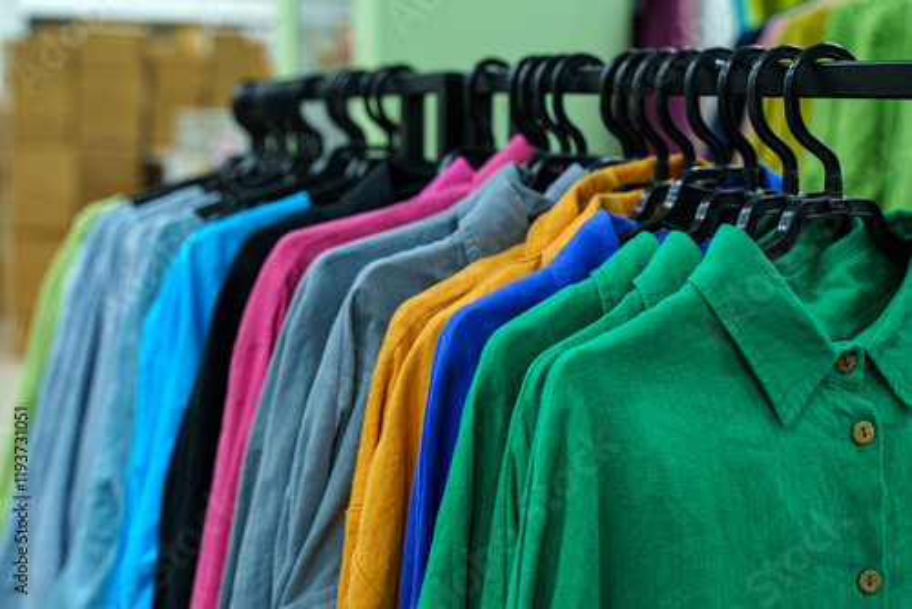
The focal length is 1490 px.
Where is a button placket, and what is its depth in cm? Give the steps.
Pixel: (861, 469)
Edge pixels: (849, 345), (876, 597)
Size in pixels = sqrt((876 - 849)^2 + (597 - 345)^2) = 253 px
Actual size ≈ 15.2 cm
Distance = focal length * actual size / size in pixels = 1490 * 15.2 / 253 = 89.5 cm
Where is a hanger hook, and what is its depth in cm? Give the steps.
Pixel: (799, 121)
Edge pixels: (807, 48), (827, 196)
Size in pixels = sqrt((827 - 807)^2 + (196 - 48)^2) = 149 px
Actual size ≈ 9.5 cm
Distance = focal length * actual size / size in pixels = 1490 * 9.5 / 149 = 95.0 cm
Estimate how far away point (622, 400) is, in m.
0.86
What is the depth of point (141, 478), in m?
1.30
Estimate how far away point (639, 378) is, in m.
0.87
